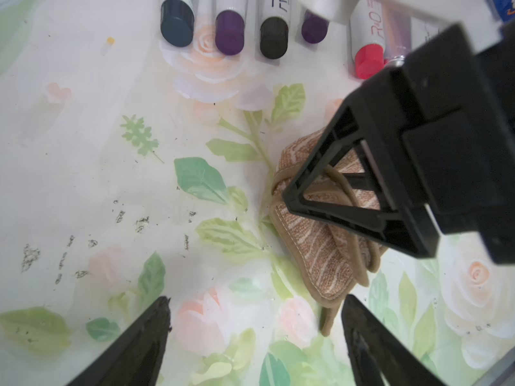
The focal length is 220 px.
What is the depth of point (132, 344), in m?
0.068
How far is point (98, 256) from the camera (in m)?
0.153
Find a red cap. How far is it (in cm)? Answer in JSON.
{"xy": [369, 57], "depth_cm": 22.2}
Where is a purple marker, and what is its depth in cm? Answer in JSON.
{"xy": [313, 36], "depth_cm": 22.1}
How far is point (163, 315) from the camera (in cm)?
8.9
